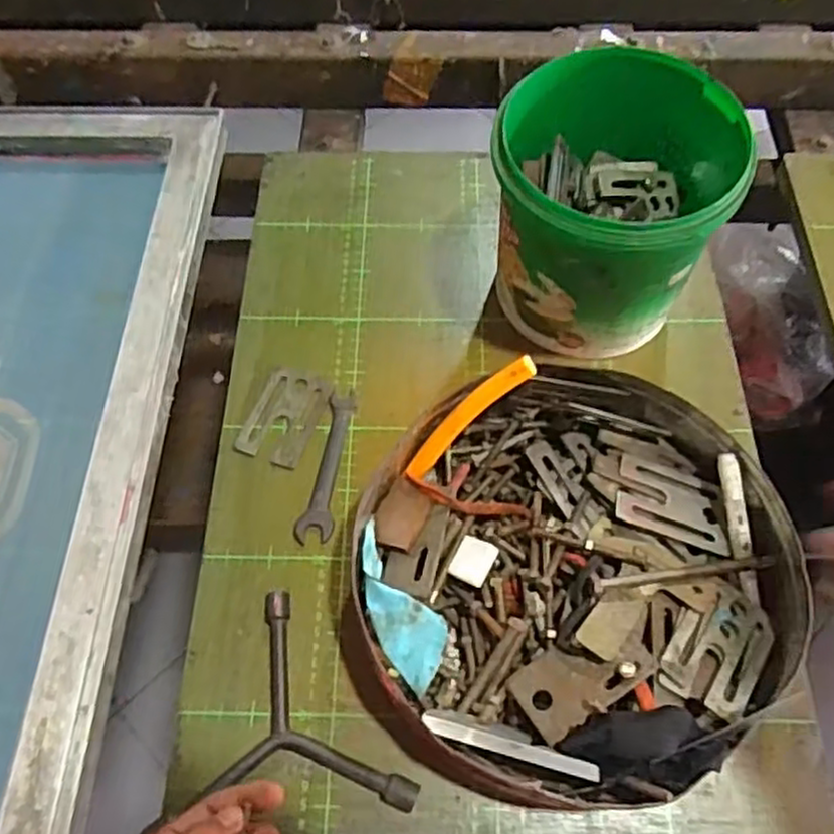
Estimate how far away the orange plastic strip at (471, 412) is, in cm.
50.2
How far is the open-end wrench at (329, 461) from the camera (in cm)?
54.7
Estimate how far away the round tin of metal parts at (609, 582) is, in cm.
47.0
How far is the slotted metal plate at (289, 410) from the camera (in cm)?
56.7
